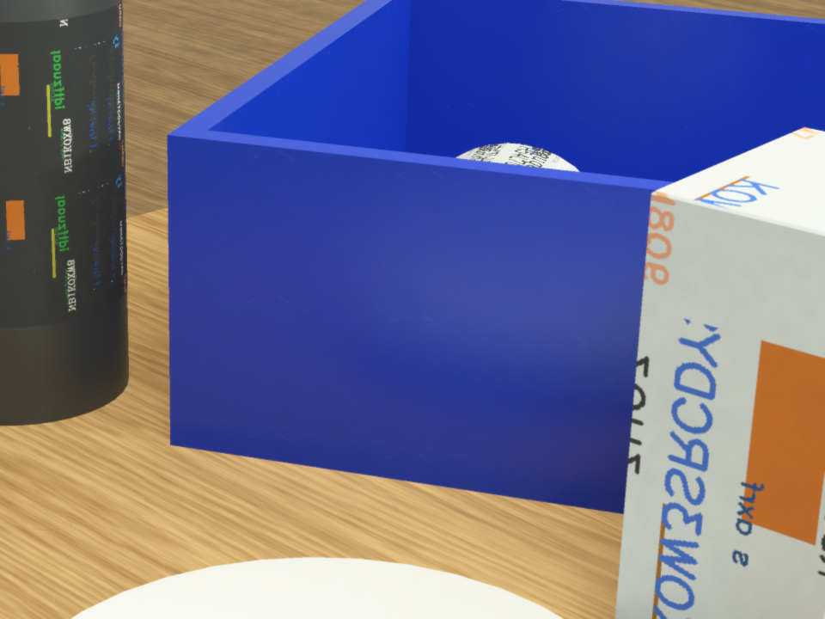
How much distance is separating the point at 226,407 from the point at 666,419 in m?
0.214

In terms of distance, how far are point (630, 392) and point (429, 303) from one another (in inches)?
2.99

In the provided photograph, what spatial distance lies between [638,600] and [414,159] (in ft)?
0.581

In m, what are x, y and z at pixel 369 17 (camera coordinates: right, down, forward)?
(-0.019, -0.132, 0.862)

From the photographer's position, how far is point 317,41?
0.809 metres

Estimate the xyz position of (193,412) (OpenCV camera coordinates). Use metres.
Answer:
(-0.081, 0.038, 0.703)

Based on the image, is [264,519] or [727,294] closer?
[727,294]

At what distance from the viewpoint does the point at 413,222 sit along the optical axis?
65.4 centimetres

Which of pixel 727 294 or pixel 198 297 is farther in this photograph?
pixel 198 297

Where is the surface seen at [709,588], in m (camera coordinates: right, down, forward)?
(0.085, 0.080, 0.543)

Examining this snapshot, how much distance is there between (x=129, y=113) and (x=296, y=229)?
2905 millimetres

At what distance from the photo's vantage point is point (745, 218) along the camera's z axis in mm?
503

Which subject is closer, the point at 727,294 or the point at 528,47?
the point at 727,294

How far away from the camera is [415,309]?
2.182ft

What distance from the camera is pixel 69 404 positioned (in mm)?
727

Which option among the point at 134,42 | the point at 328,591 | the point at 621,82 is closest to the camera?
the point at 328,591

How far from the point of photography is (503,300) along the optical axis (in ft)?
2.149

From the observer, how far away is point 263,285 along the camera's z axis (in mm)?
677

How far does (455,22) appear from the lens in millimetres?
927

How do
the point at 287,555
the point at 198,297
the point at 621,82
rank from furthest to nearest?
1. the point at 621,82
2. the point at 198,297
3. the point at 287,555

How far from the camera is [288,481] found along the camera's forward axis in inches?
26.99

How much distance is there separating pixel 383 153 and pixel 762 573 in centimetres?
20.9

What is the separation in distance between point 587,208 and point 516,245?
0.028m
